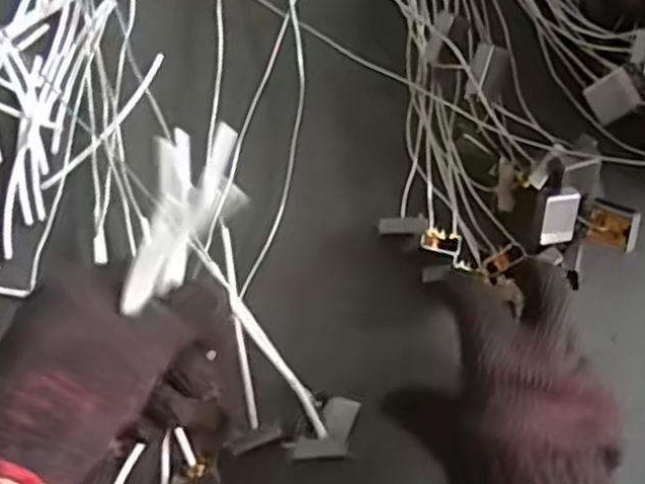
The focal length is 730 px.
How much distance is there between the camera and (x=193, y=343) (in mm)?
375

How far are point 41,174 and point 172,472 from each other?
9.08 inches

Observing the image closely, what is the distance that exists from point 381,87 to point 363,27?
0.215 ft

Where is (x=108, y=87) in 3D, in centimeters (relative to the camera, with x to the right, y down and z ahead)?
(-14.8, -10.8, 54.7)

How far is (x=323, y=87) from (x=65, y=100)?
0.609ft

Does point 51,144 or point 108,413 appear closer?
point 108,413

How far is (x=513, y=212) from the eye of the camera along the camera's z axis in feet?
1.539

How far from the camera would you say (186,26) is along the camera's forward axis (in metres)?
0.577

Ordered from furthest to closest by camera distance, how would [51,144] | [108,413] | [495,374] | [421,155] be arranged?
[51,144]
[421,155]
[495,374]
[108,413]

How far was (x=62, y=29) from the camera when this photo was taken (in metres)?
0.580

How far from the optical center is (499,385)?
0.355 m

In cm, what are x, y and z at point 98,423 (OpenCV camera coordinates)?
(-9.3, 7.7, 31.6)

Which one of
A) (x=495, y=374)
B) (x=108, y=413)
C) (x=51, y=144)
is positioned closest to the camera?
(x=108, y=413)

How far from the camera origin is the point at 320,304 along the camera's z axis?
483 millimetres

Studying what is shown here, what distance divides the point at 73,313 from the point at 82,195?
21.3 centimetres

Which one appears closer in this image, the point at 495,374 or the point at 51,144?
the point at 495,374

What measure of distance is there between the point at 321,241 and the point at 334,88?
0.113 m

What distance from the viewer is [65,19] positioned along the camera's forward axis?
1.907ft

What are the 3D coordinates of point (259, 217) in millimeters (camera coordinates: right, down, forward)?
(-41, -16, 510)

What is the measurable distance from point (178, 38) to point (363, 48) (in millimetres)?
138

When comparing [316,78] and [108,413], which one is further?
[316,78]

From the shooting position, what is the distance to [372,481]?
0.442 metres

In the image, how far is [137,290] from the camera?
351mm
